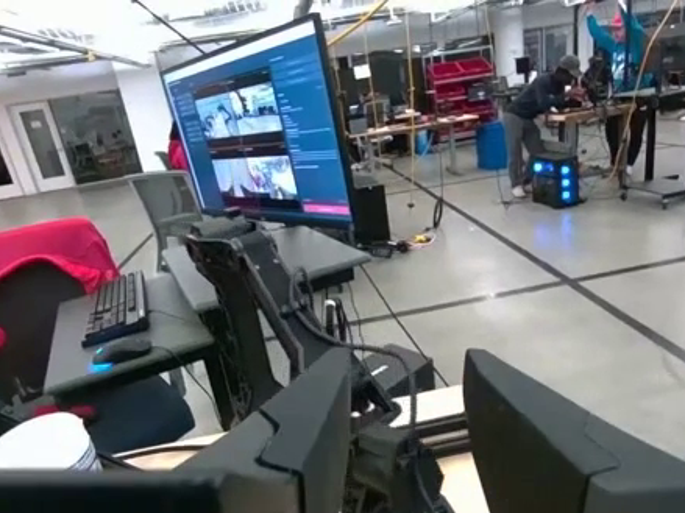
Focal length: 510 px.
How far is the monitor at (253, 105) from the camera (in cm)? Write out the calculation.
Actual span ≈ 41.0 cm
Edges: (239, 42), (279, 221)
Apparent span = √((279 - 239)² + (221 - 42)²) = 183 px
Distance from the camera = focal length · actual span / apparent span = 510 · 41.0 / 183 = 114.3 cm
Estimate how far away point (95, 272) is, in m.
1.634
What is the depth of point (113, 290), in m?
1.458
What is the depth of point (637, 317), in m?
2.793
